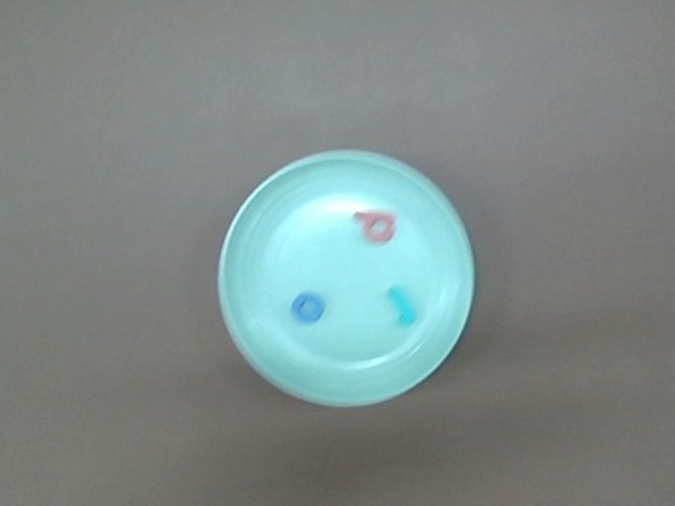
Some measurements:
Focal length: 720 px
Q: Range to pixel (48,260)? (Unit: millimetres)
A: about 592 mm
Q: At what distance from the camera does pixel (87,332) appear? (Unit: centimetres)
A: about 59.5 cm
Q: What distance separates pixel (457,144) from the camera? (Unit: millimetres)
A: about 569 mm
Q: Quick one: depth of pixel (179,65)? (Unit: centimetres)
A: about 57.6 cm
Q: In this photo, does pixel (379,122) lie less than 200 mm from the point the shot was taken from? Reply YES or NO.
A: NO
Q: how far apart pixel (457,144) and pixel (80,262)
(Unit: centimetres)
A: about 31.8 cm
